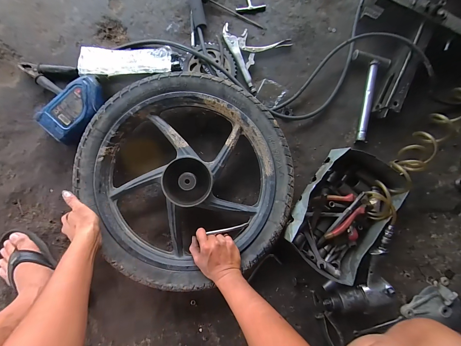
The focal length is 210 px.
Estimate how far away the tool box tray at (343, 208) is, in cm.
57.3
